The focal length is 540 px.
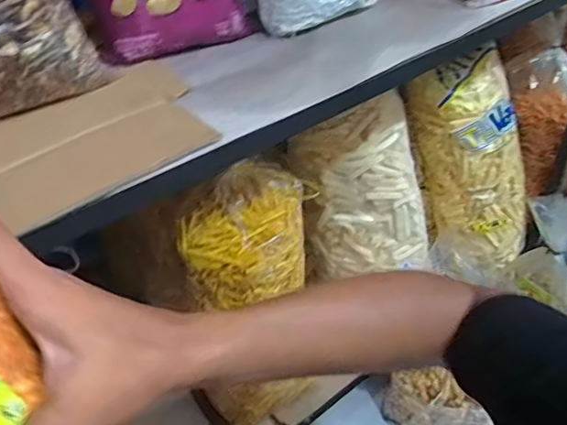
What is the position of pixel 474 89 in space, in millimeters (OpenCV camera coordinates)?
(378, -243, 1042)

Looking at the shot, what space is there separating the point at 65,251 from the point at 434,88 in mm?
726

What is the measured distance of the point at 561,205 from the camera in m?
0.969

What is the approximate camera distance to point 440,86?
1.031 meters

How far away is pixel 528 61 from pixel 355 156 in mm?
538

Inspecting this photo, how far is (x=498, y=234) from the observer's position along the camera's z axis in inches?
47.50

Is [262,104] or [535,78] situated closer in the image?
[262,104]

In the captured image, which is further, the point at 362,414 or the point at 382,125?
the point at 362,414

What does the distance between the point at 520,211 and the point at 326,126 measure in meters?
0.558

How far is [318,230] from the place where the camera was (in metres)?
1.074

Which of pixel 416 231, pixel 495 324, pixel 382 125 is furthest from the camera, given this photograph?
pixel 416 231

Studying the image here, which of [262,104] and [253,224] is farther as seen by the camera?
[253,224]

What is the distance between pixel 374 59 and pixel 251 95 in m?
0.185

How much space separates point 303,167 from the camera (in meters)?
0.970

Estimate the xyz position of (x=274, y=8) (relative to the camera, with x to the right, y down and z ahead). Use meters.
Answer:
(-0.013, -0.293, 0.775)

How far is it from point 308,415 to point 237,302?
38.0 centimetres

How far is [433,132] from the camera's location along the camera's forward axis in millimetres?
1115

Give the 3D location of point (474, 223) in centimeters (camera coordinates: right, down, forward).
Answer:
(43.3, 2.6, 119.2)

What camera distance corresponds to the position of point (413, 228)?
1085 mm

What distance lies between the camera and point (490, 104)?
1.064 meters

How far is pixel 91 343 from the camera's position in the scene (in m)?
0.285

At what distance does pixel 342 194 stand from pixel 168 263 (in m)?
0.341

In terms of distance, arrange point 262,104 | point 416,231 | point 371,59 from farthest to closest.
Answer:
point 416,231
point 371,59
point 262,104
